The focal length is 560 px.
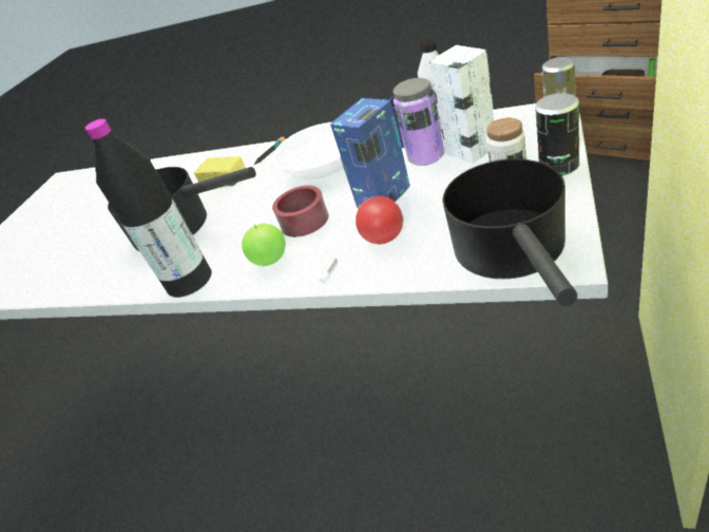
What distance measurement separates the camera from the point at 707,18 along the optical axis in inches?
29.46

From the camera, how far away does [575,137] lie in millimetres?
912

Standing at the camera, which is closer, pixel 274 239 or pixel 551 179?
pixel 551 179

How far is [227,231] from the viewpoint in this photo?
1102 millimetres

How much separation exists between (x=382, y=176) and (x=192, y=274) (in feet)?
1.20

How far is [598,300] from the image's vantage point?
1578 millimetres

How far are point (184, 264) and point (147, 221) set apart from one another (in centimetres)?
10.1

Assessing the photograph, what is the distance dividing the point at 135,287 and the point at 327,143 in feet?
1.66

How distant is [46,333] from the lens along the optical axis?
216.0 cm

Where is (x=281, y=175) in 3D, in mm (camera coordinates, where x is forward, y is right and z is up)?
(1219, -159, 195)

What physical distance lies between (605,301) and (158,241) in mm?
1216

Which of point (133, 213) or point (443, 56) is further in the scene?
point (443, 56)

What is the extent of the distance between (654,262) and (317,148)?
775 mm

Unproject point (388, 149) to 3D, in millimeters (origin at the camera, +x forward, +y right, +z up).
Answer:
(973, 59, 201)

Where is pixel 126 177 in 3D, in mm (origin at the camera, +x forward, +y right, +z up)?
(833, -338, 130)

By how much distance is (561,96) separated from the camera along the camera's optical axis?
90.9cm

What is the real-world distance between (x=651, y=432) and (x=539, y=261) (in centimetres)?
83.7

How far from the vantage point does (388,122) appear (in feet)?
3.13

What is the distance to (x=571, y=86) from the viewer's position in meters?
0.98

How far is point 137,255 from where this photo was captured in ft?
3.68
